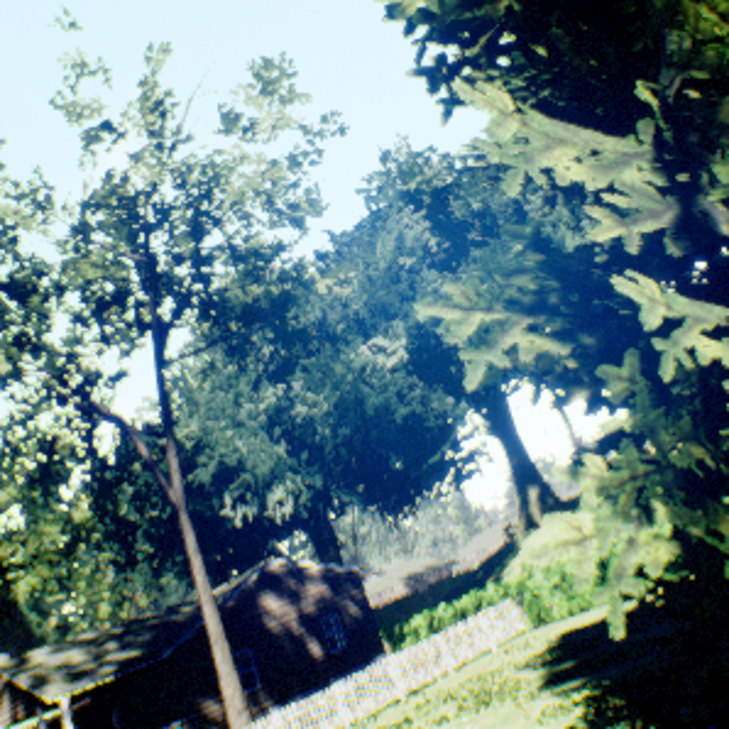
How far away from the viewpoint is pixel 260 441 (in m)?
47.0

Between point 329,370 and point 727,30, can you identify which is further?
point 329,370

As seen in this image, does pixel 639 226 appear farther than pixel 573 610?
No

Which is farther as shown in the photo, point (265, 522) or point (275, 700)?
point (265, 522)

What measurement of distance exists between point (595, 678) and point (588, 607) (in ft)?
52.4

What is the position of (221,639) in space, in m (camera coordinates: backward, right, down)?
(-27.52, -4.63, 8.59)

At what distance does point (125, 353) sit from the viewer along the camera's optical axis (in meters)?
31.8

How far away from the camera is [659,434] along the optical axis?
624 centimetres

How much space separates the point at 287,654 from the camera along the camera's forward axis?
37.8 meters

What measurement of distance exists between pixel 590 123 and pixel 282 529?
42.7 meters

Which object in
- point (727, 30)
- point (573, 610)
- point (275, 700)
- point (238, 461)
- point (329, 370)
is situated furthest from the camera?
point (238, 461)

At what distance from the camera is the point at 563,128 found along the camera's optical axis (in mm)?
7010

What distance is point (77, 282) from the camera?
25.9m

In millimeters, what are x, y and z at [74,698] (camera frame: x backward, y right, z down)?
(-38526, -12993, 14473)

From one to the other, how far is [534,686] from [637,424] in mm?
15874

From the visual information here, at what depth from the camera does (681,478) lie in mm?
6619

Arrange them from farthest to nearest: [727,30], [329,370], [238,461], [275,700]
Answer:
[238,461] > [329,370] > [275,700] > [727,30]

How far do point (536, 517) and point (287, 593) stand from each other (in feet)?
87.0

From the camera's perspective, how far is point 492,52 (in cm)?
970

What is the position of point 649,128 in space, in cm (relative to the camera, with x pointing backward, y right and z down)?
(-754, 287, -239)

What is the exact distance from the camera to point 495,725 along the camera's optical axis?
57.6 feet

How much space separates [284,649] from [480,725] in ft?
69.1

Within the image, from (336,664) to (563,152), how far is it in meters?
35.2
